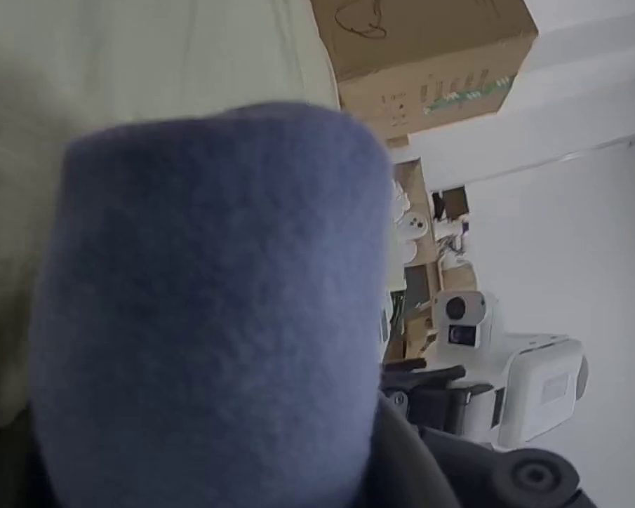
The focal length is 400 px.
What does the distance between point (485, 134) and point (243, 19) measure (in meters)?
3.22

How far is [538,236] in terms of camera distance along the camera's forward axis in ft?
9.88

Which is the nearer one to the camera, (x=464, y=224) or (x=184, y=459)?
(x=184, y=459)

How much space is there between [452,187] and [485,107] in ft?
6.67

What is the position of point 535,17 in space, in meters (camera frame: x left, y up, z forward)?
(-1.274, 1.145, 1.750)

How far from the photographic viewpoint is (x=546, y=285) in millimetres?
2974

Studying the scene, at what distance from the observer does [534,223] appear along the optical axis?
3023mm

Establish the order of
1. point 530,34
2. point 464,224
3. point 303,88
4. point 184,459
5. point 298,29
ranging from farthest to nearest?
point 464,224 > point 530,34 > point 298,29 > point 303,88 > point 184,459

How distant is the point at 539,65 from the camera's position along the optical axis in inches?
83.70

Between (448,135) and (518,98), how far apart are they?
0.64 meters

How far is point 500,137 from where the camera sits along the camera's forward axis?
300.1 centimetres

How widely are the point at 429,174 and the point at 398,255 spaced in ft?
7.78

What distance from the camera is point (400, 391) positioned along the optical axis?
0.807ft

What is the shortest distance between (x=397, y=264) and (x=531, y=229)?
2.64 metres

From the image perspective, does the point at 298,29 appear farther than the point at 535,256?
No

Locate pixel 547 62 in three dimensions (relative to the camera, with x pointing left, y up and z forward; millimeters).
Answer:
(-1526, 1060, 2105)

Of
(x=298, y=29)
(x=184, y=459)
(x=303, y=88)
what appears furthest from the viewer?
(x=298, y=29)

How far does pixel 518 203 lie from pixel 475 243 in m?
0.48

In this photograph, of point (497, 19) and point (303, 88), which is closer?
point (303, 88)

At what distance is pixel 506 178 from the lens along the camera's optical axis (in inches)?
121.04

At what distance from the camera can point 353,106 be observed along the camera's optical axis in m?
0.95

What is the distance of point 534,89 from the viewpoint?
8.193 ft

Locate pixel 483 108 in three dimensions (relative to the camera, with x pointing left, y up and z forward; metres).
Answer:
(-0.543, 0.419, 1.159)
